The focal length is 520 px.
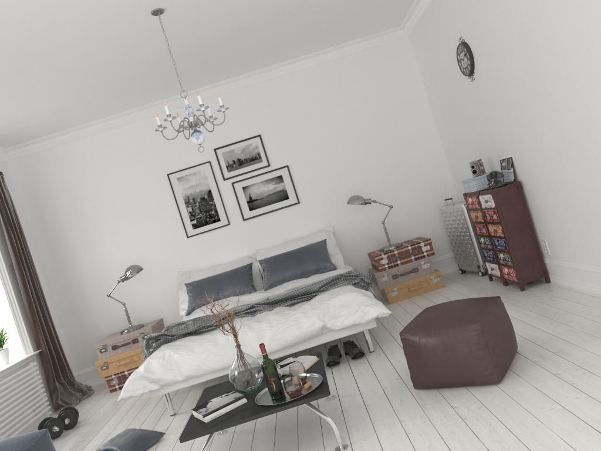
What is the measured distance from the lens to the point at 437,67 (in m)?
5.71

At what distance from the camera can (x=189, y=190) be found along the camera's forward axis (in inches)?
249

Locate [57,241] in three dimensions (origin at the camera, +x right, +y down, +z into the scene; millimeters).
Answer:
(-2939, 195, 6303)

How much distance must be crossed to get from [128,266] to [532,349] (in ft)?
15.4

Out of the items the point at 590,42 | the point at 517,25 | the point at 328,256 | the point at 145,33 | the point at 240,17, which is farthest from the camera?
the point at 328,256

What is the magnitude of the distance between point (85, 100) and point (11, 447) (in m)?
3.50

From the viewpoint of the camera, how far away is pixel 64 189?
6.29 m

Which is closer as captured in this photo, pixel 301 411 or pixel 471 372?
pixel 471 372

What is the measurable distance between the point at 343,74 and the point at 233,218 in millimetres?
2194

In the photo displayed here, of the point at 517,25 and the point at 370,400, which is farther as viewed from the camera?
the point at 517,25

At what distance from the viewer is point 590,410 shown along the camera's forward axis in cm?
234

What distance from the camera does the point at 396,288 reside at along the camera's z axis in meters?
5.66

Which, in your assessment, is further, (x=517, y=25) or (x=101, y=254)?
(x=101, y=254)

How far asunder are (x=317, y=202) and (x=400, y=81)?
1783mm

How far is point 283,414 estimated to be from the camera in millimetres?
3436

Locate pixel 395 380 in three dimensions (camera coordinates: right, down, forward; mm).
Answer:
(623, 1020, 3418)

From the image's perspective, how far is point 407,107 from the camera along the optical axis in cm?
635

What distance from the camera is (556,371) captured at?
9.27ft

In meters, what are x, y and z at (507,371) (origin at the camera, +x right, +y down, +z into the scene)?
(1.20, 0.85, 3.02)

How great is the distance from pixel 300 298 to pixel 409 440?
2023mm

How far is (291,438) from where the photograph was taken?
3026 millimetres

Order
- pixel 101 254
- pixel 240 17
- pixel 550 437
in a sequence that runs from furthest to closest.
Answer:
pixel 101 254, pixel 240 17, pixel 550 437

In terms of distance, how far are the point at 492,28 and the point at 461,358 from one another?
9.10 ft
